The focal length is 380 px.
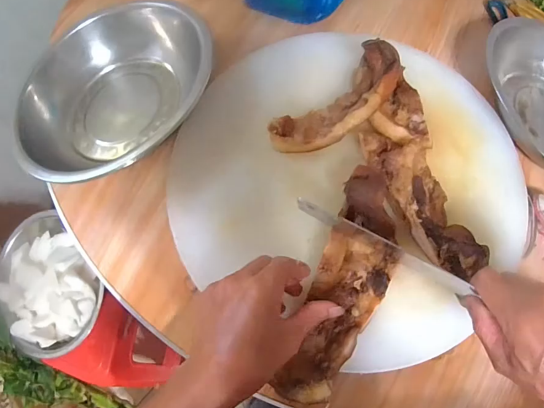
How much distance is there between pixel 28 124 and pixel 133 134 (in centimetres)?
14.7

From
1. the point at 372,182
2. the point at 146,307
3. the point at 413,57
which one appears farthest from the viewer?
the point at 413,57

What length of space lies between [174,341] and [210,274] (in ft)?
0.289

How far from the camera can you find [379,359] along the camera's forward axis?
336mm

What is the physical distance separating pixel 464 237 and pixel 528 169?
7.94 inches

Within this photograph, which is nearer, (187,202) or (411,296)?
(411,296)

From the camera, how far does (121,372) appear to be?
25.71 inches

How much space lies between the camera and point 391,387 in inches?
14.09

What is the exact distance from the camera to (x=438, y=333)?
1.141ft

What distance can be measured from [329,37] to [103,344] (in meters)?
0.641

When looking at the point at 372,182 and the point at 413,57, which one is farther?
the point at 413,57

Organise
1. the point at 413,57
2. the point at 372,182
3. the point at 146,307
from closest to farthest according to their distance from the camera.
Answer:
the point at 372,182 → the point at 146,307 → the point at 413,57

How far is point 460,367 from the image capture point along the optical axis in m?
0.358

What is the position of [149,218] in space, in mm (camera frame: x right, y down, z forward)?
(-146, 15, 436)

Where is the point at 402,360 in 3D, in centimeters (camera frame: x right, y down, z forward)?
(12.9, 15.2, 33.6)

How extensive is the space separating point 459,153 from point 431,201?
90mm

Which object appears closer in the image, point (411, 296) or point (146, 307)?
point (411, 296)

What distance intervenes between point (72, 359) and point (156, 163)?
1.435ft

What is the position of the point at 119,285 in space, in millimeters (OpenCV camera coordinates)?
(-177, 90, 407)

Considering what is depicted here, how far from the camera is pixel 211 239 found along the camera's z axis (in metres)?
0.394

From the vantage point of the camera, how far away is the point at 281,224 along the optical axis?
15.62 inches

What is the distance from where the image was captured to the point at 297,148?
0.398 m

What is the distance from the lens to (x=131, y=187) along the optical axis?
0.450 meters
